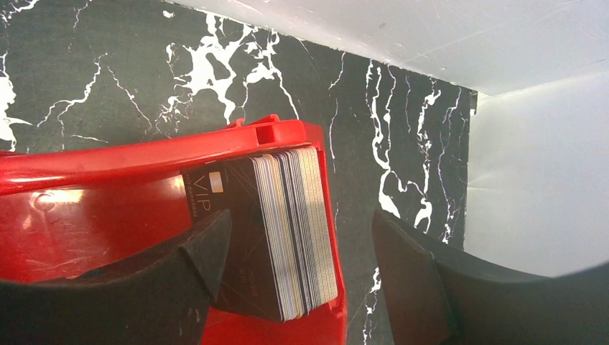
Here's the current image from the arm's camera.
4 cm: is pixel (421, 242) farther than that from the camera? Yes.
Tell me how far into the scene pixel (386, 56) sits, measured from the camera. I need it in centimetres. 24.9 cm.
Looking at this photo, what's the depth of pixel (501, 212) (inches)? 12.4 in.
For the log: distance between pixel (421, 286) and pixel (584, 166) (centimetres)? 26.6 cm.
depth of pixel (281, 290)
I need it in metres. 0.150 m.
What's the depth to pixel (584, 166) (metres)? 0.258 m.
